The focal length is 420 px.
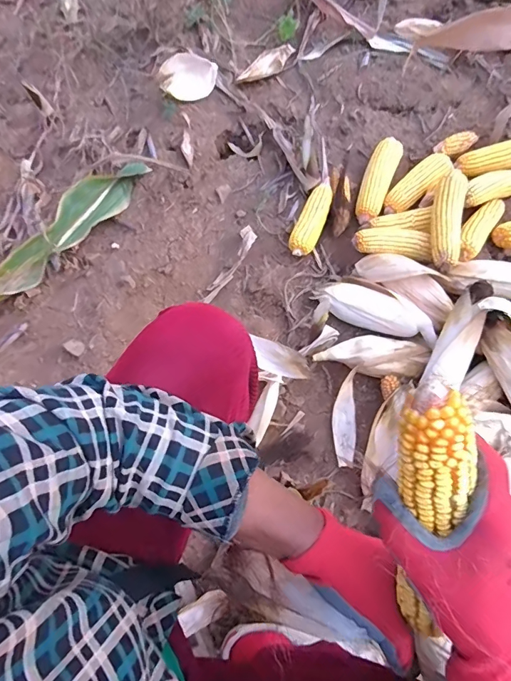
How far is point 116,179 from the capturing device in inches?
37.90

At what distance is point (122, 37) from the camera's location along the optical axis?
1151 millimetres

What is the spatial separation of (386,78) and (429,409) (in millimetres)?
1095

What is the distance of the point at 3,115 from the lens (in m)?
1.120

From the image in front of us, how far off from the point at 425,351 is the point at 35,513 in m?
0.676

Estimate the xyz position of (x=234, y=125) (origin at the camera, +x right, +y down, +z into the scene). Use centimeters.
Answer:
(-5.0, -52.7, 105.2)

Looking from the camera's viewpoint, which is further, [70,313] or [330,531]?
[70,313]

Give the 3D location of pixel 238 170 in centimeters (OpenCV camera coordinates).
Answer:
(-3.8, -39.8, 100.1)

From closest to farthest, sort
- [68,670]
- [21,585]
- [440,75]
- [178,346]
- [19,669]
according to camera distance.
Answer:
[19,669] < [68,670] < [21,585] < [178,346] < [440,75]

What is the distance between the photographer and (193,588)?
2.272 feet

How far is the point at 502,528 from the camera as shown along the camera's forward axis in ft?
0.734

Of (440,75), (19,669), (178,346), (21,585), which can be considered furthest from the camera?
(440,75)

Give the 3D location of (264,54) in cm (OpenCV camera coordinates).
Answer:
(2.6, -75.3, 113.1)

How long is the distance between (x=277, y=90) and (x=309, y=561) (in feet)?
3.709

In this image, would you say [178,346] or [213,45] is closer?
[178,346]

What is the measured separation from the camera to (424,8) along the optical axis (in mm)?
1177

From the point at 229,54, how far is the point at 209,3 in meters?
0.158

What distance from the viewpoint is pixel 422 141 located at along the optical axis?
971mm

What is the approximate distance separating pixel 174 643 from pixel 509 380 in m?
0.635

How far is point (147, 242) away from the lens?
908mm

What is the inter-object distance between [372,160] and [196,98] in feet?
1.588

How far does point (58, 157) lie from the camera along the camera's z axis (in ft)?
3.351
